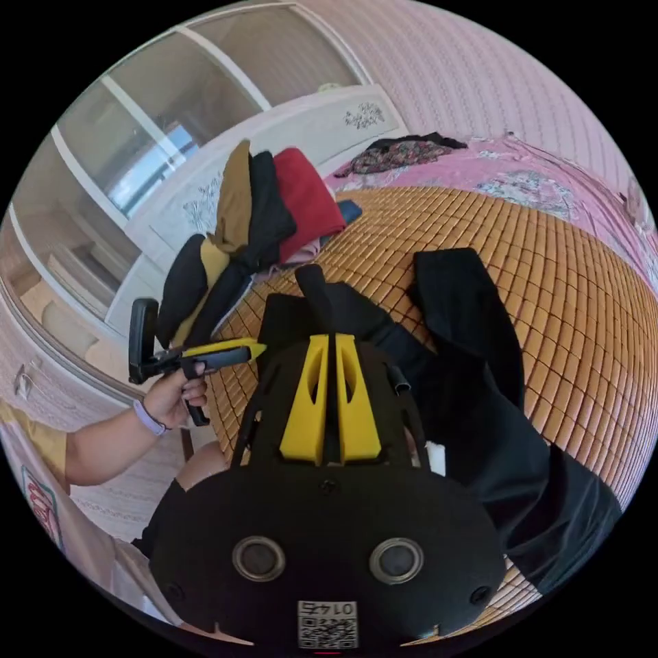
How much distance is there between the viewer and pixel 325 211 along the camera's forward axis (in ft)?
1.244

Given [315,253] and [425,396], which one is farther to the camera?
[315,253]

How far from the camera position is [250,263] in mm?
382

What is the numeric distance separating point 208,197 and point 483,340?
3.196 feet

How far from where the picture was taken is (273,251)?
1.254 feet

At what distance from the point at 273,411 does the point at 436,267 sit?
0.926ft

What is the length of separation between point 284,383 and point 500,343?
22.8cm

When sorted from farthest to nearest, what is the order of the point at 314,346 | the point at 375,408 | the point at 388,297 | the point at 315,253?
the point at 315,253
the point at 388,297
the point at 314,346
the point at 375,408

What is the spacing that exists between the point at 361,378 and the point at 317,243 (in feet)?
1.313

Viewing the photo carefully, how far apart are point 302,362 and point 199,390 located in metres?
0.222

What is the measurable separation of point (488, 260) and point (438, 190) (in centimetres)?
33.2

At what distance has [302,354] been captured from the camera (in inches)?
3.91

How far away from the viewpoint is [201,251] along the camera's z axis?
36.7cm

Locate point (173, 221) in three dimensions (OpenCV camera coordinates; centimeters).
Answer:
(-64.3, -46.7, 54.1)

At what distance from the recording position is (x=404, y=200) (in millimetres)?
434

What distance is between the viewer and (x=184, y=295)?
0.363 m

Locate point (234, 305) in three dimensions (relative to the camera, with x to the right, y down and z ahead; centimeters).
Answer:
(-25.7, -8.3, 47.1)

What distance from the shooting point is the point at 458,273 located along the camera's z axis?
0.751 ft

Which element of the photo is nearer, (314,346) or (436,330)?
(314,346)

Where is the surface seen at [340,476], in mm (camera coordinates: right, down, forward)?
(3, 40, 46)

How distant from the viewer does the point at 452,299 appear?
217 mm

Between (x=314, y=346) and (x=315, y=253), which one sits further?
(x=315, y=253)

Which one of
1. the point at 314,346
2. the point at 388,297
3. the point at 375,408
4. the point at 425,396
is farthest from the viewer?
the point at 388,297
